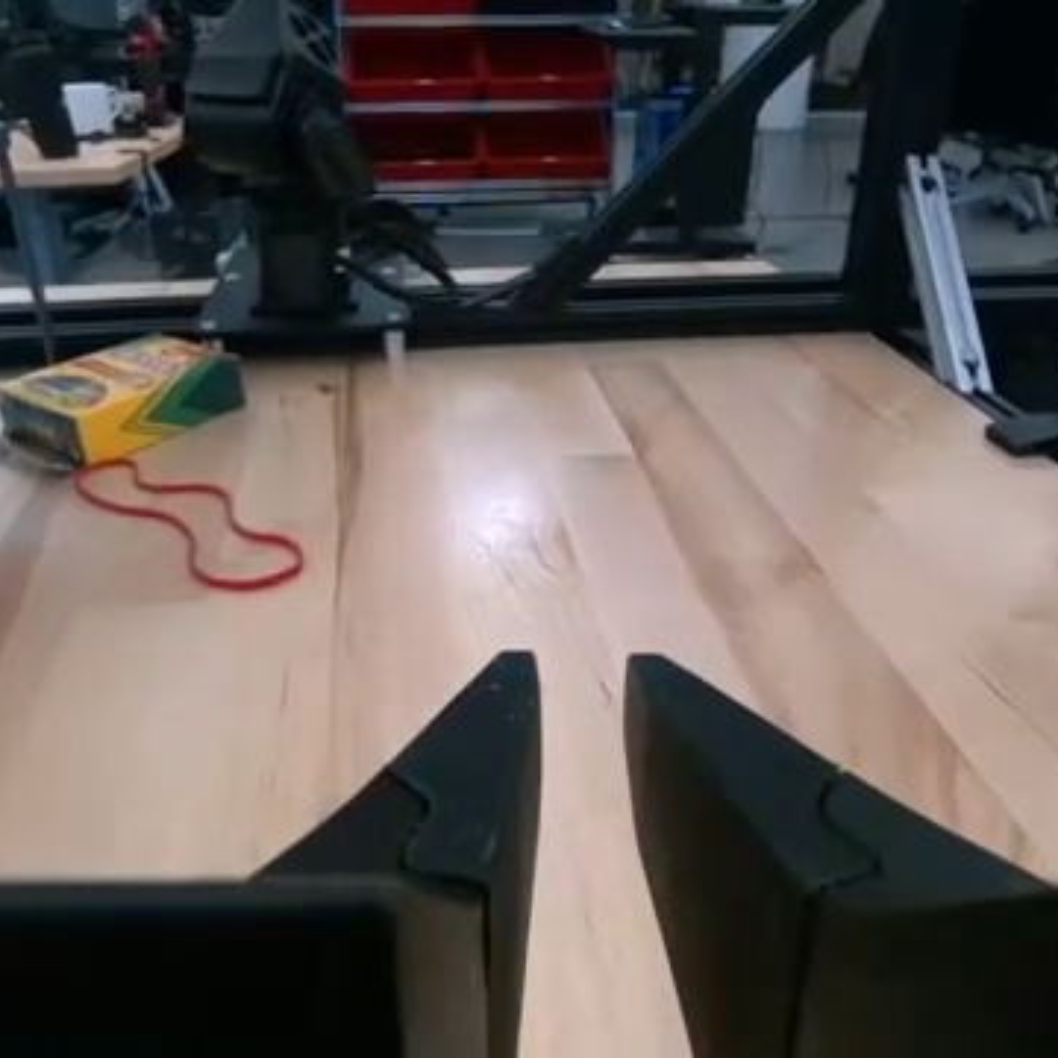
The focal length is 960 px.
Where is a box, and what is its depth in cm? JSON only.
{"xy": [127, 395], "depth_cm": 45.3}
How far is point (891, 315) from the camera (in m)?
0.605
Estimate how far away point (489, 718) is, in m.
0.087
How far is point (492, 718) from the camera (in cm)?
8.7
